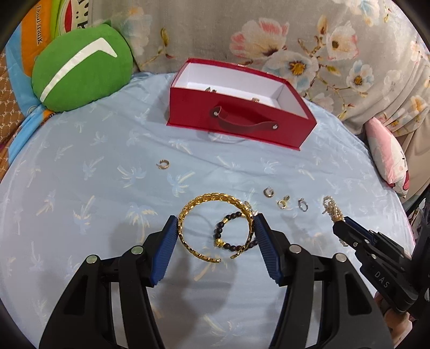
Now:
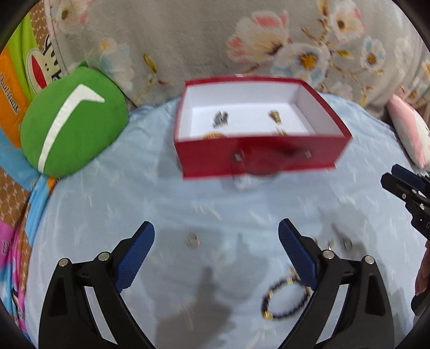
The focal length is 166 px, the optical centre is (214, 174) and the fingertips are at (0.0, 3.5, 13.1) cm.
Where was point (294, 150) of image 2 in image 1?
[264, 119]
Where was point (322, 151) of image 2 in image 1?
[288, 127]
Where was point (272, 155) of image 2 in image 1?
[244, 120]
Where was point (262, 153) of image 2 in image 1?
[237, 117]
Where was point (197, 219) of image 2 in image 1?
[171, 150]
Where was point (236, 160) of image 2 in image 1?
[214, 115]
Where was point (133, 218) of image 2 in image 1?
[117, 144]
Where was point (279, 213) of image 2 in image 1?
[242, 163]
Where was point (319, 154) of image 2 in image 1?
[285, 130]
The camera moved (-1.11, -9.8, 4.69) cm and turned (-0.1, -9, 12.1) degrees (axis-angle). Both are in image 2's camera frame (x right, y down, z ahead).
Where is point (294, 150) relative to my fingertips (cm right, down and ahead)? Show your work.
Match in image 1: (264, 119)
Lens distortion: too large to triangulate
Depth ≈ 25.2 cm
Right of the camera ≈ 13.3 cm
Down from the camera ≈ -4.0 cm
From the fingertips = (right, down, depth) - fingertips = (13.3, -4.0, 25.2) - (0.0, 3.5, 13.1) = (13.3, -7.5, 12.1) cm
Between the fingers? no
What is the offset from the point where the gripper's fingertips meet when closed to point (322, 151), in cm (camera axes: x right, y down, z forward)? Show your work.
Match in image 1: (288, 127)
Lens distortion: too large to triangulate
Depth ≈ 25.5 cm
Right of the camera ≈ 19.7 cm
Down from the camera ≈ -4.3 cm
From the fingertips = (right, down, depth) - fingertips = (19.7, -4.3, 25.5) - (0.0, 3.5, 13.1) = (19.7, -7.8, 12.4) cm
Between the fingers? no
